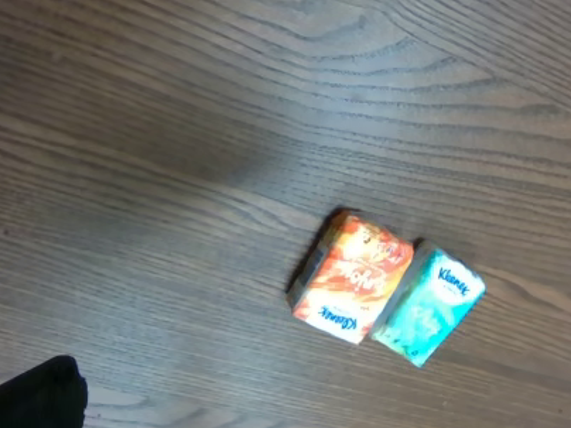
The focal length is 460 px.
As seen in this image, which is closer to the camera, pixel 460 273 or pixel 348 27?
pixel 348 27

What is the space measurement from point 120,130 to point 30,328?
0.141 metres

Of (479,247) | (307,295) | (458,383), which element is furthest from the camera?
(458,383)

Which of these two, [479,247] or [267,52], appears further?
[479,247]

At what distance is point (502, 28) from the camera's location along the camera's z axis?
27.7 cm

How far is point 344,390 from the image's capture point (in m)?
0.344

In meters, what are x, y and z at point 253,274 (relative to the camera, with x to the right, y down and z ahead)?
(-0.021, 0.040, 0.305)

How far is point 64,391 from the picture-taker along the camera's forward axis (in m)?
0.090

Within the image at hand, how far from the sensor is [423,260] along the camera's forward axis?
11.76 inches

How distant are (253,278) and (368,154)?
11.0 cm

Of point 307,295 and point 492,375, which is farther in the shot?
point 492,375

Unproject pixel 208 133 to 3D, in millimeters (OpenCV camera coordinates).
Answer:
(-45, -47, 274)

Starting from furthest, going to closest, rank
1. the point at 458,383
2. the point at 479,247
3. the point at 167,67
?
1. the point at 458,383
2. the point at 479,247
3. the point at 167,67

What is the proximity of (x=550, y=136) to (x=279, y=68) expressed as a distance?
189 mm

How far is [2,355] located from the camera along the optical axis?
30.0 cm

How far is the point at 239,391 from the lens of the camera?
0.332 meters

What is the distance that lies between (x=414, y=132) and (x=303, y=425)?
23.3cm

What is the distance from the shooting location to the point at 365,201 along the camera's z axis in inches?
11.78

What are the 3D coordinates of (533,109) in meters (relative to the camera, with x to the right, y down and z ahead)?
(0.164, -0.069, 0.295)

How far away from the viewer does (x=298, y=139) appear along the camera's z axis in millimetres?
282

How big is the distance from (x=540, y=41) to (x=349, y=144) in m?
0.138

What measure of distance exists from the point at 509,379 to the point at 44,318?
34.8cm

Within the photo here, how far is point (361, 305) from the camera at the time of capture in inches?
11.45
